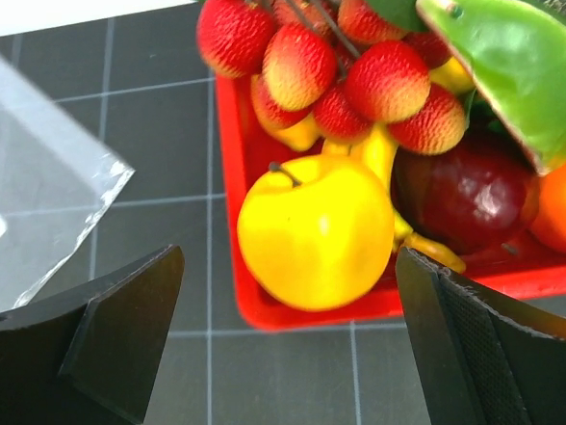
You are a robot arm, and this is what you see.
<question>How far off is the spot at 171,257 from whoever took this picture? [centimetres] Answer in JSON.</question>
<answer>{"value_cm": 13.9}</answer>
<question>Which one is less deep in the scene, the spot at 61,43 or the spot at 475,77? Answer in JSON.</question>
<answer>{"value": "spot at 475,77"}</answer>
<question>Relative to the camera, is the spot at 325,287 nearer than the spot at 38,39? Answer in JSON.</question>
<answer>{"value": true}</answer>
<question>farther from camera: the spot at 113,105 than the spot at 458,169? Answer in JSON.</question>
<answer>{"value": true}</answer>
<question>Straight-line distance, the spot at 38,39 to the spot at 113,105? [centimetres] Answer in JSON.</question>
<answer>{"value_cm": 12.0}</answer>
